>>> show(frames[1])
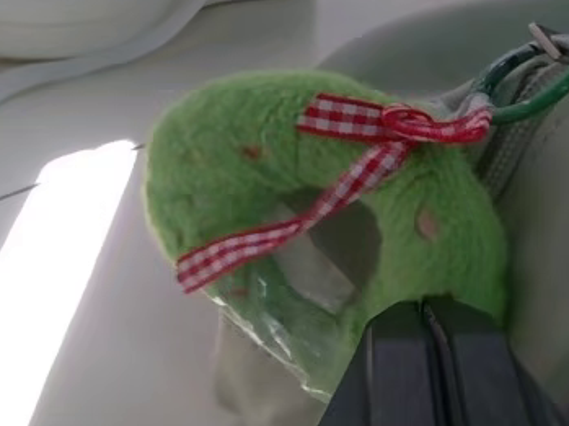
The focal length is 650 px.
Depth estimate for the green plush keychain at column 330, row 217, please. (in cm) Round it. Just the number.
12
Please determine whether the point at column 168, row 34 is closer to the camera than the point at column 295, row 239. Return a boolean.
false
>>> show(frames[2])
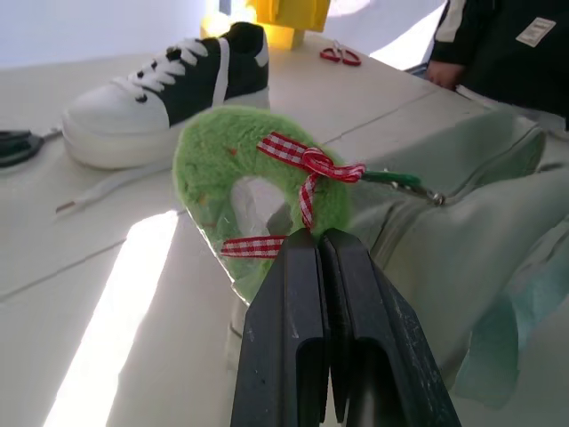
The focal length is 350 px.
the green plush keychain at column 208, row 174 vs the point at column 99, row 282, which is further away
point at column 99, row 282
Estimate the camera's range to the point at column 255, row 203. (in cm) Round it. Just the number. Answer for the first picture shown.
12
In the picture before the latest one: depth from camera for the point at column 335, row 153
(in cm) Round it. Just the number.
11
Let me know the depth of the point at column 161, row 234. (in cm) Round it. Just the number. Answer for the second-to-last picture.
13
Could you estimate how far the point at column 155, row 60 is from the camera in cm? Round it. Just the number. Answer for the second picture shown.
35
